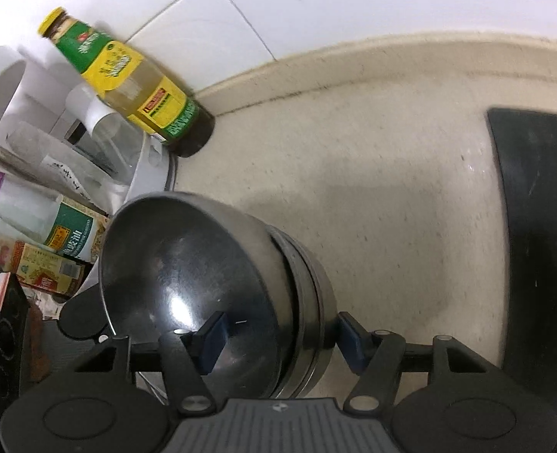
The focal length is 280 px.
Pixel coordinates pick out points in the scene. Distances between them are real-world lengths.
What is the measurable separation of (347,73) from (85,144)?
0.393 metres

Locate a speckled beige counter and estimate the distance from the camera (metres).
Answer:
[373,185], 0.210 metres

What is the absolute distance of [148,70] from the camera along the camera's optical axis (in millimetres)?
261

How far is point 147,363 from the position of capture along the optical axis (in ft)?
0.257

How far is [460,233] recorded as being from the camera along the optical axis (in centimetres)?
16.3

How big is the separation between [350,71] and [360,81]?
0.016 metres

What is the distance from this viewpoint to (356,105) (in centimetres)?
25.4

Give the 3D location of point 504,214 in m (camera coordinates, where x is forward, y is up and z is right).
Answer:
(0.150, 0.012, 0.153)

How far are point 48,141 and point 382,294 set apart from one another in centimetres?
34.6

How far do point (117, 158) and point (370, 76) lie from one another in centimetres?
31.4

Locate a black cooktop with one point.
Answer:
(538, 231)

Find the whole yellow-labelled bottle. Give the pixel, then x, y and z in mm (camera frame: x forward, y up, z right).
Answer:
[131,77], at (248, 162, -155)

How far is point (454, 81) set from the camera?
21.0 centimetres

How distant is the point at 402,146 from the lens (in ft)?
0.694

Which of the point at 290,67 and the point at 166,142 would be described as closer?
the point at 290,67

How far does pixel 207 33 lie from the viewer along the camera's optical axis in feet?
0.843

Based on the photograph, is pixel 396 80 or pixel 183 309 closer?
pixel 183 309

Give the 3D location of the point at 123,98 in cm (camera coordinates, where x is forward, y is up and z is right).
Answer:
(25.8, 14.4, -16.8)

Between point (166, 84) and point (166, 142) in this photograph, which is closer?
point (166, 84)

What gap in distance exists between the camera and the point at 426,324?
0.151m
